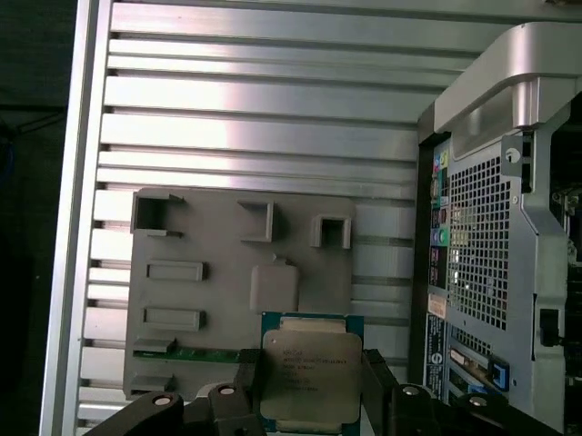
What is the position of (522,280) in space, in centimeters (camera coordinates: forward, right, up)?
(20.3, 13.2, -3.3)

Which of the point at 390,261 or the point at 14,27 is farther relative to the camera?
the point at 14,27

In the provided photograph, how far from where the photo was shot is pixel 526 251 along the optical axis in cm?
20.0

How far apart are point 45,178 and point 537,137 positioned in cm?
140.8

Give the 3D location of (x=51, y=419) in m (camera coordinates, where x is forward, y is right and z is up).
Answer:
(0.354, -0.236, -0.196)

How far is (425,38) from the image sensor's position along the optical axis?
37.3 cm

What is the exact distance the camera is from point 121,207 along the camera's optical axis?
367 mm

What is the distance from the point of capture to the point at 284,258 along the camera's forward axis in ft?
1.112

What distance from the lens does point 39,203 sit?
1213mm

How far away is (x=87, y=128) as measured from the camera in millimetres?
376

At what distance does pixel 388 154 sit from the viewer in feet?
1.205

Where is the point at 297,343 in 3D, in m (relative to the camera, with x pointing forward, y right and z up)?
(0.153, 0.004, -0.052)

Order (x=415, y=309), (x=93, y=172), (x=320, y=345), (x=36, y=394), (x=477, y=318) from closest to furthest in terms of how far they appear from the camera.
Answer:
(x=320, y=345) → (x=477, y=318) → (x=415, y=309) → (x=93, y=172) → (x=36, y=394)

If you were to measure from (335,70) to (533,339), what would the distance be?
0.297 m

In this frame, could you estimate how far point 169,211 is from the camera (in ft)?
1.182

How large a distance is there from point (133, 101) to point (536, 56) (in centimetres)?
34.8

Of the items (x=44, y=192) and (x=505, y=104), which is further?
(x=44, y=192)

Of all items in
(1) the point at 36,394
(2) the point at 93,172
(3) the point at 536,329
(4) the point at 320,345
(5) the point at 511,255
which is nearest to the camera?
(4) the point at 320,345

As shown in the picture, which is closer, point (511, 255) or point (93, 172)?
point (511, 255)

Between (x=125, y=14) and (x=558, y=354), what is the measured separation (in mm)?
467

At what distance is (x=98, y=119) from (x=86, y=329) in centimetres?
21.5

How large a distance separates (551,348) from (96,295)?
37.7 cm

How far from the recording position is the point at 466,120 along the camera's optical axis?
0.286 metres
